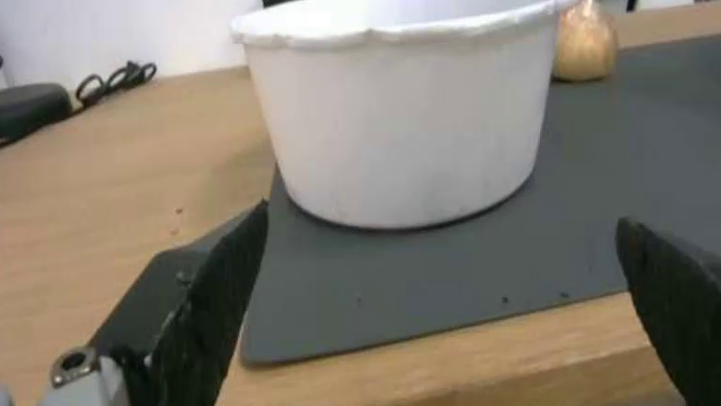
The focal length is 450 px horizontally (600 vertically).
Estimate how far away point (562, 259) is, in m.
0.24
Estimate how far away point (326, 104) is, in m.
0.23
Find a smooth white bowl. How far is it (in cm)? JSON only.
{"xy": [406, 106], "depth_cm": 22.8}
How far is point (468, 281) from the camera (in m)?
0.23
